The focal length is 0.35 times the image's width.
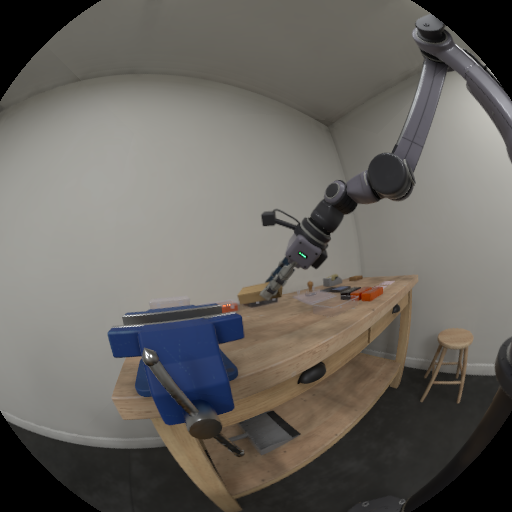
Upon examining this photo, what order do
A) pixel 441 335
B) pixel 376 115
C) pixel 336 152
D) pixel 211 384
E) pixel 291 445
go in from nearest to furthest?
pixel 211 384 → pixel 291 445 → pixel 441 335 → pixel 376 115 → pixel 336 152

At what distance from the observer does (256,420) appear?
660 millimetres

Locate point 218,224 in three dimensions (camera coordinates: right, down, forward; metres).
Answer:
(-0.193, -0.162, 0.906)

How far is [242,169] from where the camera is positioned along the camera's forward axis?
101.0 cm

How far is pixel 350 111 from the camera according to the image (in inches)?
52.03

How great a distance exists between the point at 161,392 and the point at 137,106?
1.399 meters

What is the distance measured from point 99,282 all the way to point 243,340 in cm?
70.6

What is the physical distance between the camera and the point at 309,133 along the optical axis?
1418 millimetres

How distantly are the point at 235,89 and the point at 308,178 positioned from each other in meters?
1.024

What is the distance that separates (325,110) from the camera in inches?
53.95

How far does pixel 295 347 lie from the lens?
33.4cm

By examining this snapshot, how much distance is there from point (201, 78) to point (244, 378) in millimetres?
1833

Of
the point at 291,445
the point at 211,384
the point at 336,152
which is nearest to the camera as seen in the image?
the point at 211,384

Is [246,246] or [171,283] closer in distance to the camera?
[171,283]

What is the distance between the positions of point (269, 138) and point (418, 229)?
1.370 m

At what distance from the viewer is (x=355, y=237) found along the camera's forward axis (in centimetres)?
153.3

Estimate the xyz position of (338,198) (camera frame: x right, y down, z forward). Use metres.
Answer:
(0.131, -0.091, 0.255)

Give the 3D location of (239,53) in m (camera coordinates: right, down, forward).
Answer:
(-0.122, -1.498, 0.715)

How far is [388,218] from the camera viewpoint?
1245 mm

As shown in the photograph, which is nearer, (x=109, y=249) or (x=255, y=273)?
(x=109, y=249)

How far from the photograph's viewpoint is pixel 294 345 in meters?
0.345

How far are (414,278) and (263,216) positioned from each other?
1.081 metres

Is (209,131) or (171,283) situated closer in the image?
(171,283)
